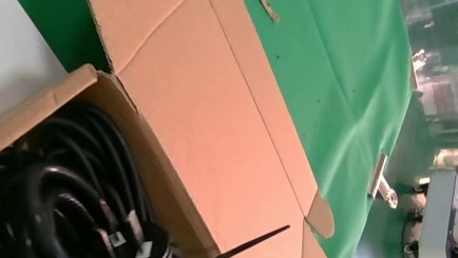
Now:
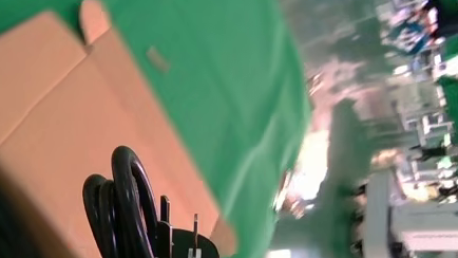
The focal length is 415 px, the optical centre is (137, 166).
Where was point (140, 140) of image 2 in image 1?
[249, 95]
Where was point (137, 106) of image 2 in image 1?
[246, 56]
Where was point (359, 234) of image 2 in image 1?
[414, 235]
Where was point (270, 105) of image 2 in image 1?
[373, 76]
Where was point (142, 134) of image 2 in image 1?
[250, 90]
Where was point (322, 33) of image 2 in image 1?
hidden
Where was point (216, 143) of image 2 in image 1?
[319, 112]
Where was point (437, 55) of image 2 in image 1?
out of view
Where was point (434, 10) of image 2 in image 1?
out of view
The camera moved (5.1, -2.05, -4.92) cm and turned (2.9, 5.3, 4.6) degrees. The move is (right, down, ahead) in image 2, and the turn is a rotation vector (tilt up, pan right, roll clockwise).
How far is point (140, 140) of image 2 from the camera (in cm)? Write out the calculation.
In image 1: (249, 95)
Lens distortion: small
Corrected for the turn = (249, 95) rotated by (-2.9, -5.3, -4.6) degrees = (203, 111)
Disparity in x = 203 - 140 = 63 px
Pixels from centre = 203 - 137 = 66 px
Depth = (focal length * move right - pixels from centre * move ahead) / disparity = (415 * 5.1 - 66 * (-4.92)) / 63 = (2116.5 - (-324.72)) / 63 = 2441.22 / 63 = 38.7 cm
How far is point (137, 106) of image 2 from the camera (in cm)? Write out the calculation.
In image 1: (246, 56)
Lens distortion: small
Corrected for the turn = (246, 56) rotated by (-2.9, -5.3, -4.6) degrees = (197, 73)
Disparity in x = 197 - 137 = 60 px
Pixels from centre = 197 - 137 = 60 px
Depth = (focal length * move right - pixels from centre * move ahead) / disparity = (415 * 5.1 - 60 * (-4.92)) / 60 = (2116.5 - (-295.2)) / 60 = 2411.7 / 60 = 40.2 cm
